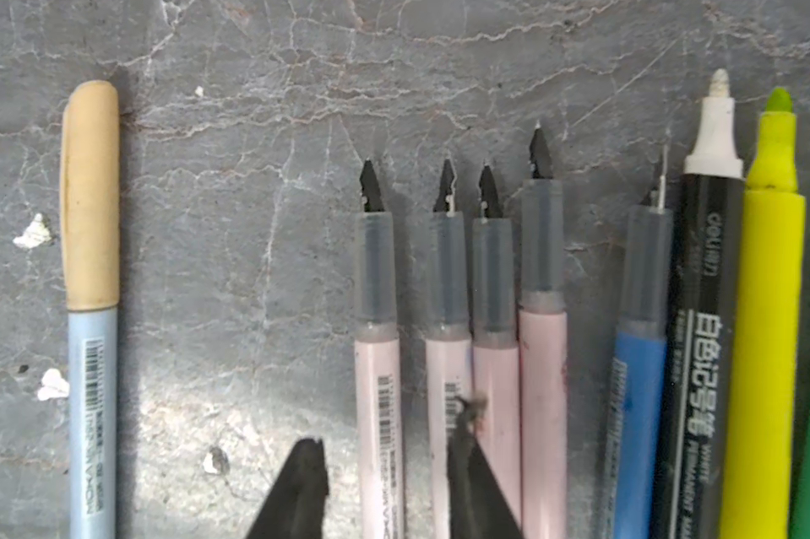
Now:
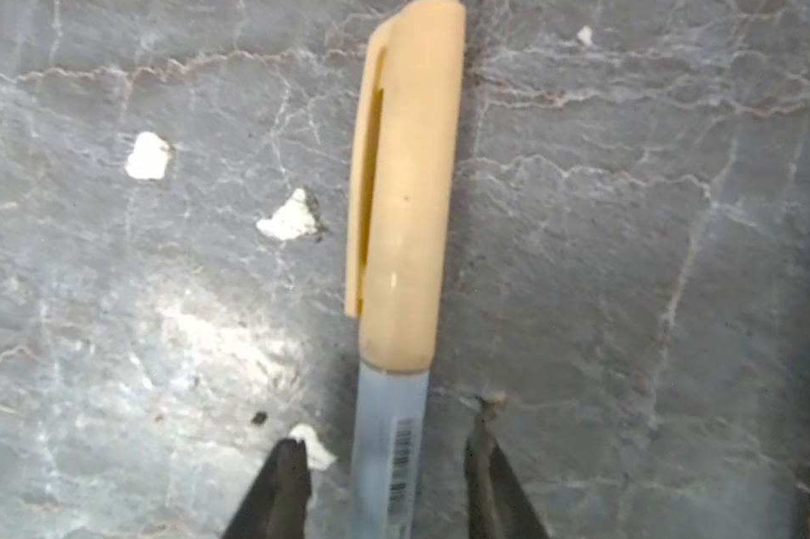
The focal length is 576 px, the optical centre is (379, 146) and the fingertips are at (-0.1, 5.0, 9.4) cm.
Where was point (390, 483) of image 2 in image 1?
[86, 383]
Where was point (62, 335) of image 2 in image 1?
out of view
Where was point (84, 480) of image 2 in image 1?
out of view
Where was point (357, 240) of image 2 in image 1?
[65, 237]
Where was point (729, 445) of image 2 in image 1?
[313, 331]
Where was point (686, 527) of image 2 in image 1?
[294, 390]
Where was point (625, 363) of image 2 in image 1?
[245, 289]
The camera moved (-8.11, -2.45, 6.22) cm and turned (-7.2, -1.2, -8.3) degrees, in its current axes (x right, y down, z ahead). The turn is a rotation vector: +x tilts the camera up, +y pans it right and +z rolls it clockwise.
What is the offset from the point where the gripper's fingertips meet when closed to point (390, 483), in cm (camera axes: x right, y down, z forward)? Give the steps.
Same point in image 1: (86, 383)
Lens distortion: small
Without the rotation = (86, 383) rotated by (7.2, 1.2, 8.3) degrees = (87, 259)
Parallax in x = 87 - 390 = -303 px
Pixels from centre = 87 - 379 = -292 px
Depth = (focal length * move right - pixels from centre * move ahead) / parallax = (576 * (-8.11) - (-292) * 6.22) / (-303) = (-4671.36 - (-1816.24)) / (-303) = -2855.12 / (-303) = 9.4 cm
Right of the camera ≈ 0.2 cm
Down from the camera ≈ 5.2 cm
From the fingertips = (right, down, depth) - fingertips = (0.2, 5.2, 9.4) - (-0.1, 5.0, 9.4) = (0.3, 0.2, 0.0) cm
Between the fingers? yes
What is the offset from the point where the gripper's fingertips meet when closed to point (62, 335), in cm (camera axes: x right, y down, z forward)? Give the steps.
Same point in image 1: out of view, so can't triangulate
Depth ≈ 11.2 cm
Right of the camera ≈ -6.2 cm
Down from the camera ≈ 3.5 cm
From the fingertips = (right, down, depth) - fingertips = (-6.2, 3.5, 11.2) - (-0.1, 5.0, 9.4) = (-6.1, -1.5, 1.8) cm
Between the fingers? no
